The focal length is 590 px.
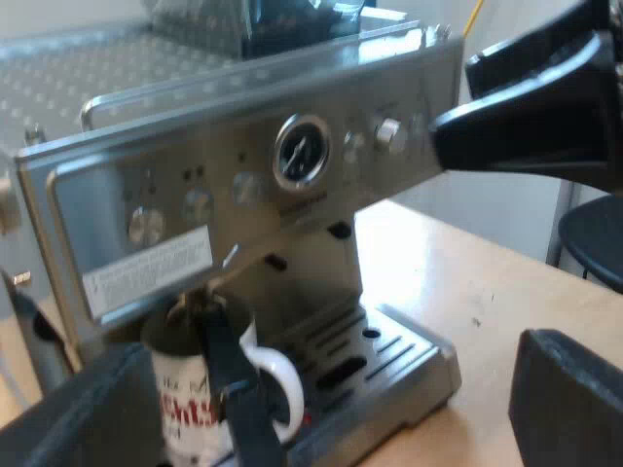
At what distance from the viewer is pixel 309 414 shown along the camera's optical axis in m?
0.475

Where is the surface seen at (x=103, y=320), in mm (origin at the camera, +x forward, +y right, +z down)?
(298, -108, 36)

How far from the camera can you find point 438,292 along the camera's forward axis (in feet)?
2.340

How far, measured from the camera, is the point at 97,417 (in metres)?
0.091

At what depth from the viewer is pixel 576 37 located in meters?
0.245

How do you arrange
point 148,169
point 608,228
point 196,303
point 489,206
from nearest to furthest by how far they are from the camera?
point 148,169 → point 196,303 → point 608,228 → point 489,206

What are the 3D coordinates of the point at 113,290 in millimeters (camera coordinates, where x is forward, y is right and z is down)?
(296, -103, 21)

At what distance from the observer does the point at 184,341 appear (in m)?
0.407

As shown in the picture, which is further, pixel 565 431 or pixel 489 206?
pixel 489 206

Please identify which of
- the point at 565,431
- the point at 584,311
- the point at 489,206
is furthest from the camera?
the point at 489,206

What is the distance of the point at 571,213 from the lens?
49.19 inches

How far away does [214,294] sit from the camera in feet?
1.262

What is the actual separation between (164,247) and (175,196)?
2.8cm

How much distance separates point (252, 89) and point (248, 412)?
0.168 meters

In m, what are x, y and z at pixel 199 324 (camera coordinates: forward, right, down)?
(0.351, -0.072, 0.045)

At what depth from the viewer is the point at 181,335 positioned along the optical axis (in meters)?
0.411

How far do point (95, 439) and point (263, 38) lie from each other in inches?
12.69

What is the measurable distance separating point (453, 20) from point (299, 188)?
111.9cm

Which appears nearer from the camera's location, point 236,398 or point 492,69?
point 492,69

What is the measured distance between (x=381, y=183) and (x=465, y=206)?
1178 millimetres

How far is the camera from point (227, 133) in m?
0.308

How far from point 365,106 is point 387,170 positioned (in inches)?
2.15

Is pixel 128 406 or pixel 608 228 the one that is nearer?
pixel 128 406
